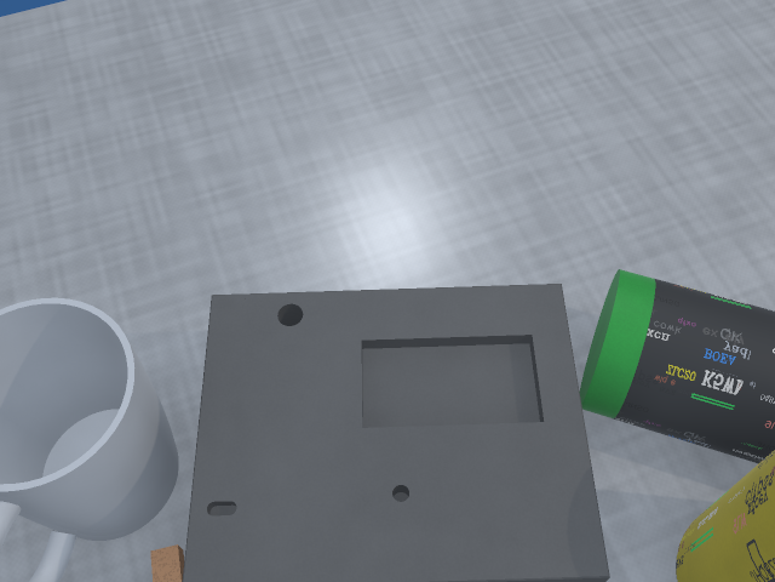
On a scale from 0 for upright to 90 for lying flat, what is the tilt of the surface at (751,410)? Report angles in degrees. 41
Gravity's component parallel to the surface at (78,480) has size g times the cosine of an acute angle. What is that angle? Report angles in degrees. 1
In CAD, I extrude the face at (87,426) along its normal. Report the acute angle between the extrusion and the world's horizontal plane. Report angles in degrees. 90
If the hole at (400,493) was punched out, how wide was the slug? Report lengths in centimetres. 0.6
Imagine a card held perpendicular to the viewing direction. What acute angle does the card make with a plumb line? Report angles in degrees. 59
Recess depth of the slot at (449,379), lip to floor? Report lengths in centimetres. 0.7
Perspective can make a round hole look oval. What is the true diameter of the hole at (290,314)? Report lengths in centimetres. 1.0
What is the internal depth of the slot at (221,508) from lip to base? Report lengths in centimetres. 0.5
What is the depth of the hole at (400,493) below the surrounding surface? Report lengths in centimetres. 0.9
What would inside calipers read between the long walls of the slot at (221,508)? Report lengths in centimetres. 0.5
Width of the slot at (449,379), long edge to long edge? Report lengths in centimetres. 3.6
